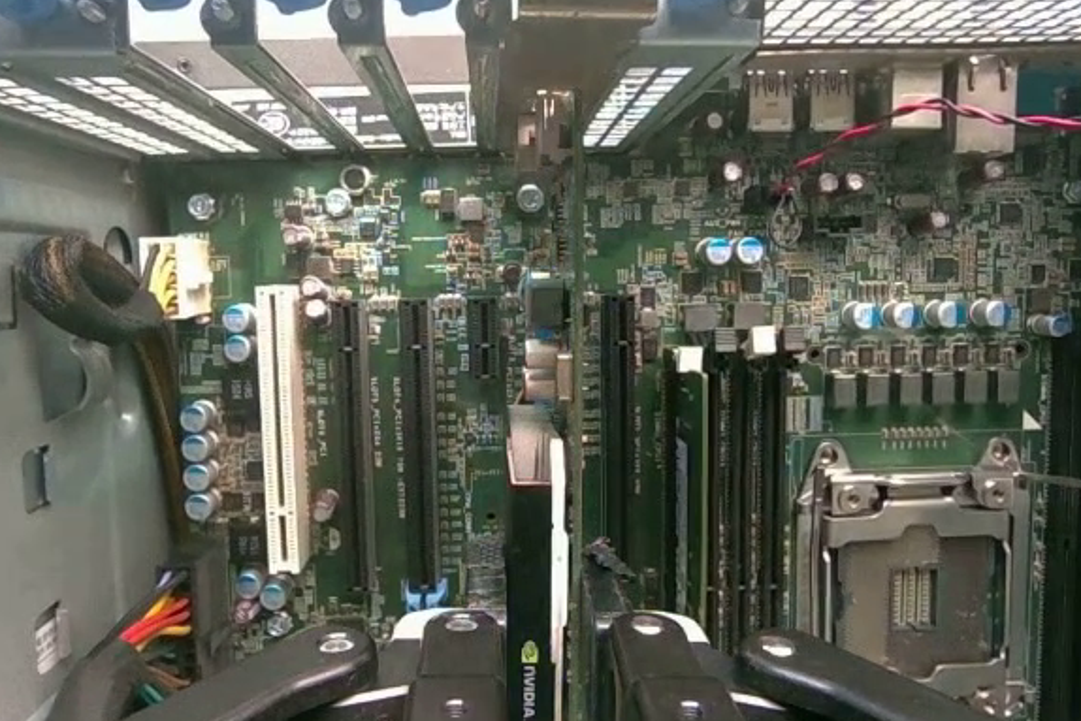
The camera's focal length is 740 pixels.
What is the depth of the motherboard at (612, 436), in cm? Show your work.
Actual span ≈ 27.1 cm
Edge pixels: (187, 464), (1048, 408)
Apparent span = √((1048 - 187)² + (464 - 408)²) = 863 px
Distance = focal length · actual span / apparent span = 740 · 27.1 / 863 = 23.2 cm
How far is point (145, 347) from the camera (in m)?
0.213
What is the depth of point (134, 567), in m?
0.213
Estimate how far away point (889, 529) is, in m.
0.231
